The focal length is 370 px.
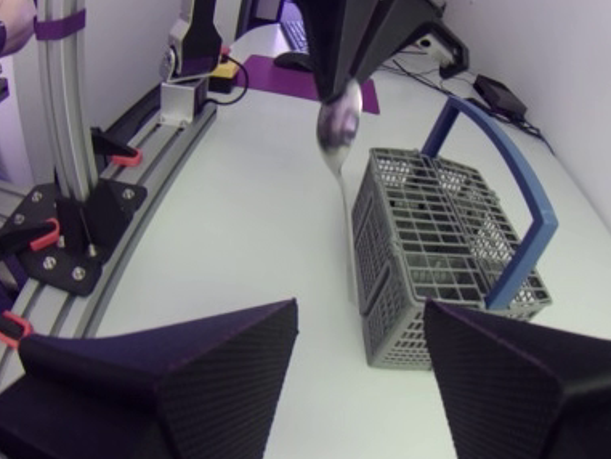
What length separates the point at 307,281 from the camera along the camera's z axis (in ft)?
1.327

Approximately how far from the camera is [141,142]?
47.8 centimetres

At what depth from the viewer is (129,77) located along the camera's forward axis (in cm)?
182.2

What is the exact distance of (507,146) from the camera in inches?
9.95

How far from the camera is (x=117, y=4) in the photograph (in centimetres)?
142.8

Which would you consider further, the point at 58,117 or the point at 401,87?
the point at 401,87

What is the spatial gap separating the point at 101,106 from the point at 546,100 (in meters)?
2.052

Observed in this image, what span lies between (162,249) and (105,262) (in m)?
0.088

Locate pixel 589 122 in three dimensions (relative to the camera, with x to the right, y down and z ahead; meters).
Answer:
(0.745, -0.284, 0.724)

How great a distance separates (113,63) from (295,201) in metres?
1.749

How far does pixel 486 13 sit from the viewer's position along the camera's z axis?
139.1cm

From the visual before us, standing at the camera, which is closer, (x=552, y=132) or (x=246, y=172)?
(x=246, y=172)

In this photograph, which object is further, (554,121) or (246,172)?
(554,121)

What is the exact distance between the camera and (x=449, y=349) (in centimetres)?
9.3

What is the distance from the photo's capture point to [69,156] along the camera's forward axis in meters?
0.263

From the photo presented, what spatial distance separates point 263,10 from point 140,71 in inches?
82.11

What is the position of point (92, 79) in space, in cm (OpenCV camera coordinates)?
(-112.8, -73.2, 152.7)
